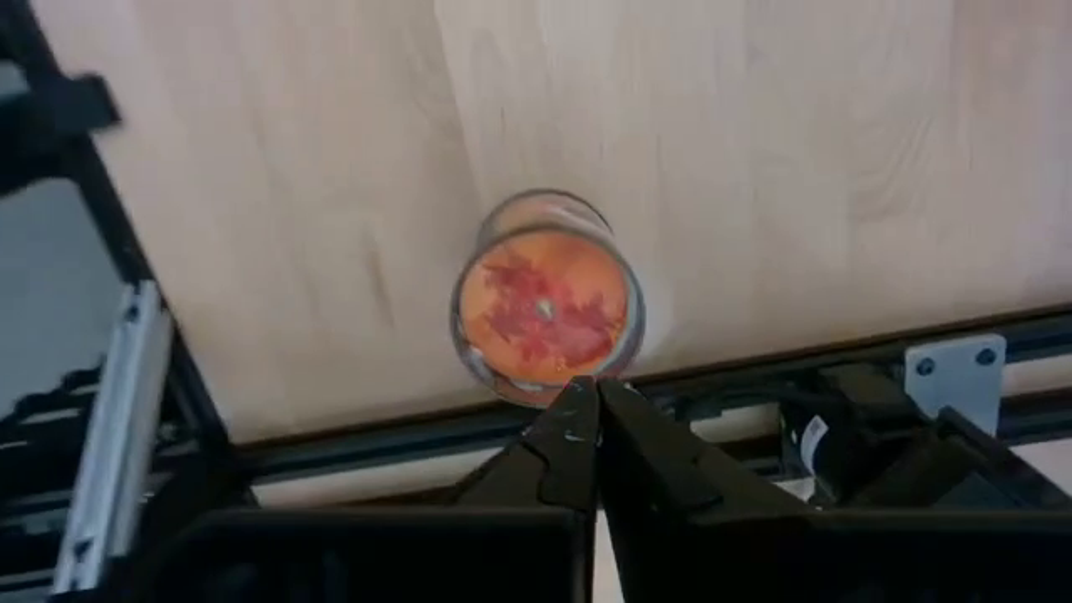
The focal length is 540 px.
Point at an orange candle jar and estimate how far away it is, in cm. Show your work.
Position in the image: (548, 300)
Opposite edges: (452, 335), (622, 260)
Apparent span = sqrt((622 - 452)**2 + (335 - 260)**2) = 186 px
True span ~ 7.6 cm
Depth = focal length * true span / apparent span = 540 * 7.6 / 186 = 22.1 cm
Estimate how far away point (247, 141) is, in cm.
28.6
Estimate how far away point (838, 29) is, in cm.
26.0
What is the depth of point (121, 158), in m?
0.291
